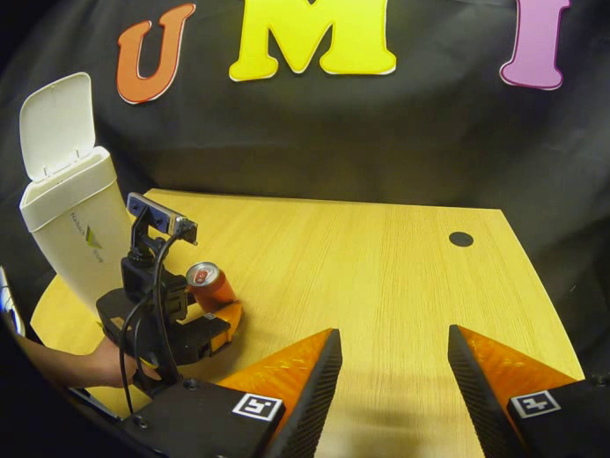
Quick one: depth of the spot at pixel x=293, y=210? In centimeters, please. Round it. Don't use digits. sixty-nine centimetres
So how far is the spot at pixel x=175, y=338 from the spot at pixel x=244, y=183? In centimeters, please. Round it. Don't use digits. fifty-three centimetres
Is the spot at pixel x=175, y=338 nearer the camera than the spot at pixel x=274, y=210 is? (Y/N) Y
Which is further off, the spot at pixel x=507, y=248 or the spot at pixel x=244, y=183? the spot at pixel x=244, y=183
